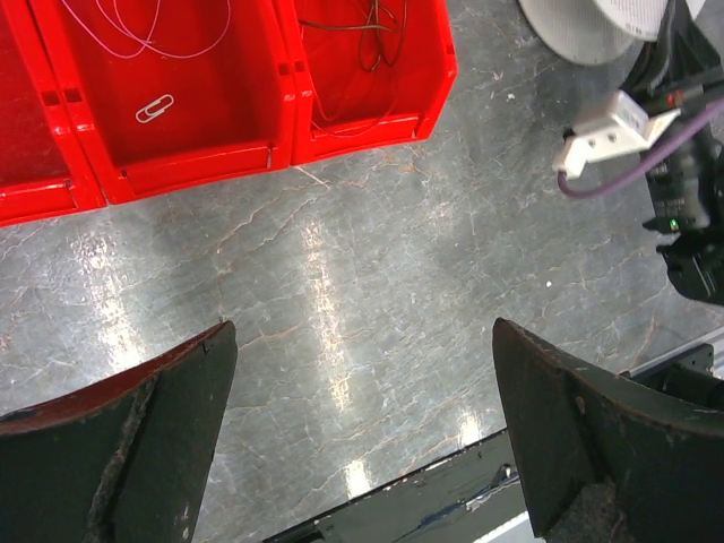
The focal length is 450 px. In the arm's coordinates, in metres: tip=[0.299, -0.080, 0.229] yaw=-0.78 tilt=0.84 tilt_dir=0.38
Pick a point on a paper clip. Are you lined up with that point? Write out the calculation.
Paper clip: pixel (156, 108)
Going straight down, the gripper lands at: (249, 268)
Gap right in the image ~ -0.060 m
Gap up in the image ~ 0.115 m
Image right, in the arm's axes = (cos(yaw), sin(yaw)) = (cos(-0.78), sin(-0.78)) = (0.711, -0.703)
Image up, in the arm's axes = (-sin(yaw), cos(yaw)) = (0.703, 0.711)
Move = gap right * image right + gap up * image up = -0.060 * (0.711, -0.703) + 0.115 * (0.703, 0.711) = (0.038, 0.124) m
New position = tip + move = (0.299, -0.080) + (0.038, 0.124) = (0.337, 0.044) m
Distance to move = sqrt(0.038**2 + 0.124**2) = 0.130 m
Lined up (within 0.02 m)? 0.130 >= 0.02, so no
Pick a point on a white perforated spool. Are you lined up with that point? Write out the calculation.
White perforated spool: pixel (637, 17)
Going straight down, the gripper lands at: (249, 268)
Gap right in the image ~ 0.327 m
Gap up in the image ~ 0.214 m
Image right, in the arm's axes = (cos(yaw), sin(yaw)) = (cos(-0.78), sin(-0.78)) = (0.711, -0.703)
Image up, in the arm's axes = (-sin(yaw), cos(yaw)) = (0.703, 0.711)
Move = gap right * image right + gap up * image up = 0.327 * (0.711, -0.703) + 0.214 * (0.703, 0.711) = (0.383, -0.078) m
New position = tip + move = (0.299, -0.080) + (0.383, -0.078) = (0.682, -0.158) m
Distance to move = sqrt(0.383**2 + (-0.078)**2) = 0.391 m
Lined up (within 0.02 m)? 0.391 >= 0.02, so no
